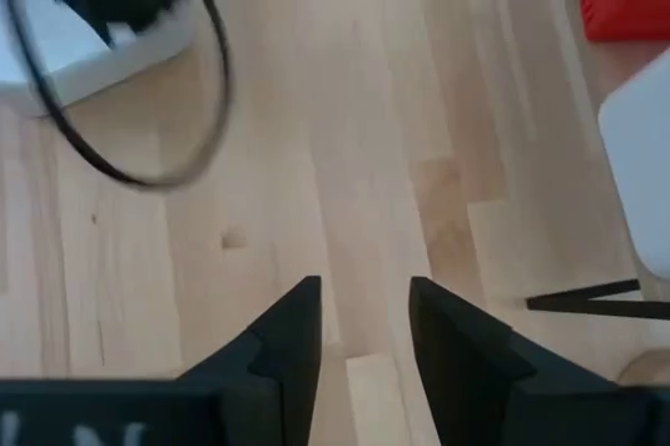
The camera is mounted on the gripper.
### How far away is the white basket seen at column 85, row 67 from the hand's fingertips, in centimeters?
That's about 36.1 cm.

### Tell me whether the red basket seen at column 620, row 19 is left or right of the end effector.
Right, judging by the image.

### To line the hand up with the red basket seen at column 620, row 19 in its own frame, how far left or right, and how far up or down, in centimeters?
Move 17.0 cm to the right and 8.8 cm up.

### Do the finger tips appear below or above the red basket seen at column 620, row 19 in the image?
In the image, the finger tips are below the red basket seen at column 620, row 19.

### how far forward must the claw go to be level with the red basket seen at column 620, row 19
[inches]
7.2 in in the pointing direction.

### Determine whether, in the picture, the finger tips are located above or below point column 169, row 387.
In the picture, the finger tips are above point column 169, row 387.

